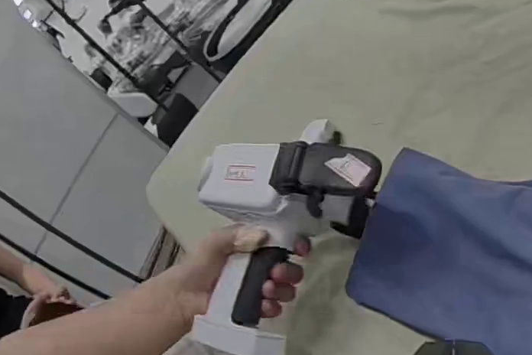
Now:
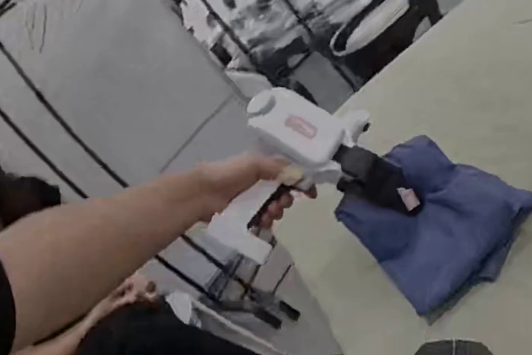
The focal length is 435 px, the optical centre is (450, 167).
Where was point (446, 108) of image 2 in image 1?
[283, 80]
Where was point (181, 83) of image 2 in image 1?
[69, 112]
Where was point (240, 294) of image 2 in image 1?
hidden
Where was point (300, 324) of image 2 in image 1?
hidden
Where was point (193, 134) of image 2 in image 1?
[86, 158]
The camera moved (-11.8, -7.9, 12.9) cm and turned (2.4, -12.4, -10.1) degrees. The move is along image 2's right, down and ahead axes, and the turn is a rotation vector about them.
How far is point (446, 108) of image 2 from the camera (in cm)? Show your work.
Same point in image 1: (283, 80)
Lens distortion: too large to triangulate
Depth by eye ~ 79.5 cm
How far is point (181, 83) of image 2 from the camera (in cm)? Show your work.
Same point in image 1: (69, 112)
Lens distortion: too large to triangulate
Depth by eye ~ 164.6 cm
